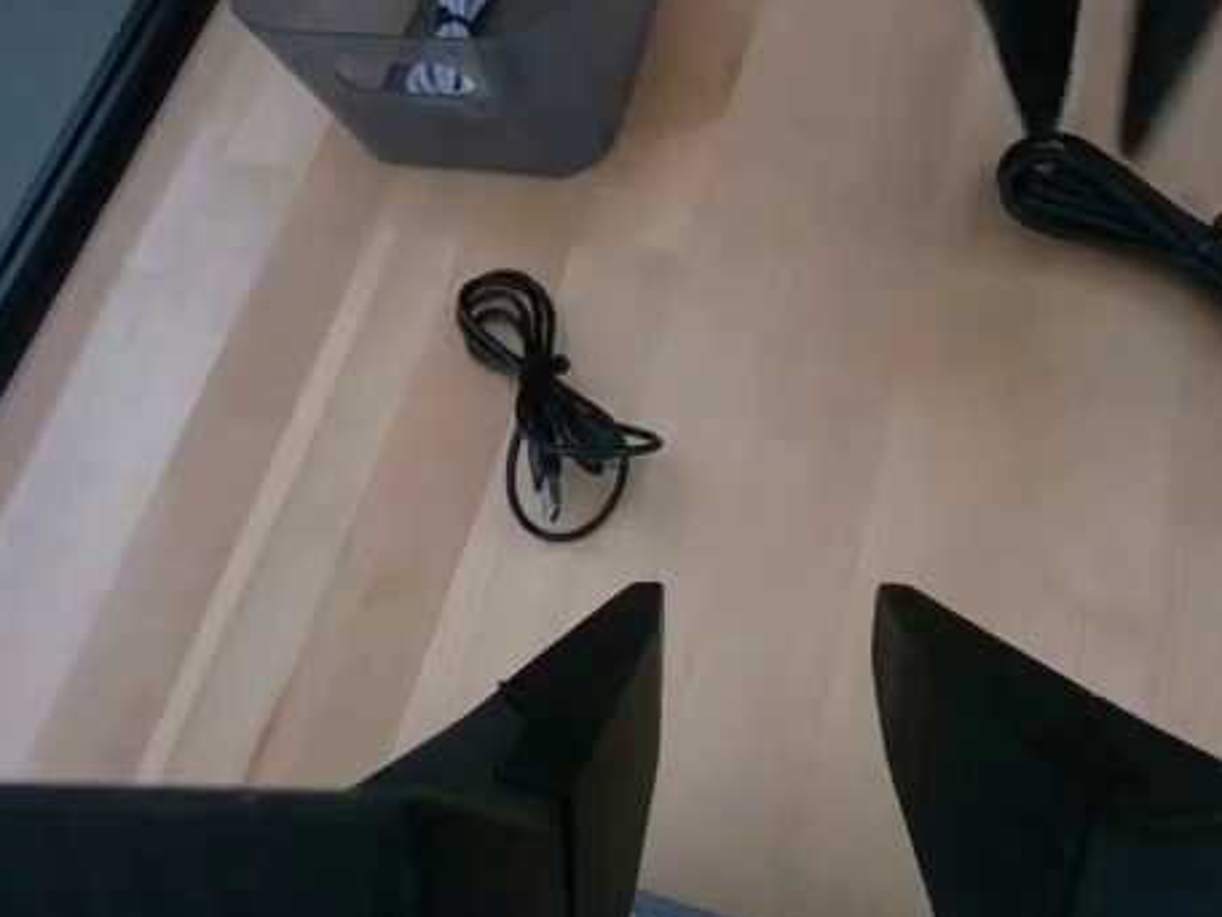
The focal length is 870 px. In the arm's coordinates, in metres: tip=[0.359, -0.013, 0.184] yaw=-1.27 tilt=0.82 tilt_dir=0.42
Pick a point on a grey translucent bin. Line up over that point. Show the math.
Grey translucent bin: at (550, 57)
Going straight down, the gripper lands at: (795, 801)
Gap right in the picture ~ -0.077 m
Gap up in the picture ~ 0.256 m
Picture right, in the arm's axes = (cos(yaw), sin(yaw)) = (cos(-1.27), sin(-1.27)) = (0.296, -0.955)
Picture up, in the arm's axes = (-sin(yaw), cos(yaw)) = (0.955, 0.296)
Move = gap right * picture right + gap up * picture up = -0.077 * (0.296, -0.955) + 0.256 * (0.955, 0.296) = (0.222, 0.149) m
Target = tip + move = (0.359, -0.013) + (0.222, 0.149) = (0.581, 0.136) m
Distance to move = sqrt(0.222**2 + 0.149**2) = 0.267 m
Lined up to begin with (within 0.02 m)? 0.267 >= 0.02, so no
